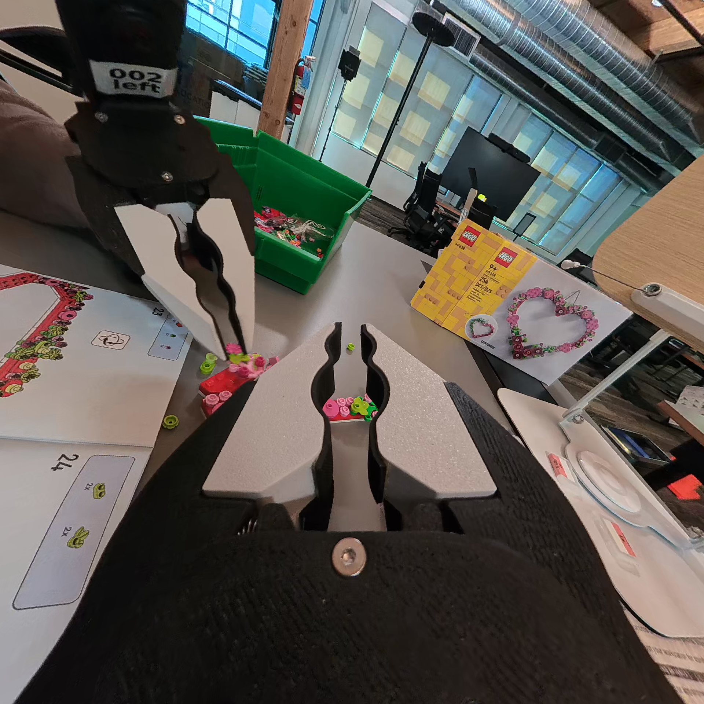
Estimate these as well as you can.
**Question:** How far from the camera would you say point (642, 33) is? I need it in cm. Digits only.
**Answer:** 349.5

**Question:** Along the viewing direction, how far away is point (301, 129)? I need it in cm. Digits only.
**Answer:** 467.1

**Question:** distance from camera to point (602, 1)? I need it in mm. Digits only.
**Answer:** 3447

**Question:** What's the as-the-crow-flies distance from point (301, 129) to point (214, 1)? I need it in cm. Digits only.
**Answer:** 159.0

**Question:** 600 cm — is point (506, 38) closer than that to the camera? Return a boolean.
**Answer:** true

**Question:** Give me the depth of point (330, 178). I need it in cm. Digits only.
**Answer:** 50.5

